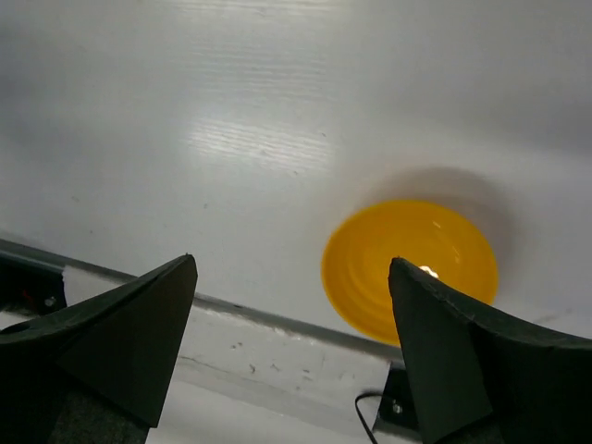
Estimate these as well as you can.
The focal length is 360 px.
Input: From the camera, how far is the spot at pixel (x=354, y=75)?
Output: 10.6 inches
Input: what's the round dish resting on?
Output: It's resting on the pale, glossy surface.
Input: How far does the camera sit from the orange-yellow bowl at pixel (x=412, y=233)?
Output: 11.6 inches
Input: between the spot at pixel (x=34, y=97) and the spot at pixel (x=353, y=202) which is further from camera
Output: The spot at pixel (x=34, y=97)
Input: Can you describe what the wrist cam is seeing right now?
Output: The camera looks down at a pale, slightly glossy surface with a yellow round dish sitting near its edge. Two dark gripper fingers come in from the bottom corners, and the right one covers part of the dish. Past the edge there's a scuffed white strip, some black hardware and a thin dark cable.
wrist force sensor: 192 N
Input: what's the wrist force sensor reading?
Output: The wrist force sensor reads 192 N.
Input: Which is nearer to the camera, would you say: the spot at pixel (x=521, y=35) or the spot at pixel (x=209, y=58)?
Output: The spot at pixel (x=521, y=35)
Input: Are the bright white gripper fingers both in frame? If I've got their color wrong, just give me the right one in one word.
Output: Black
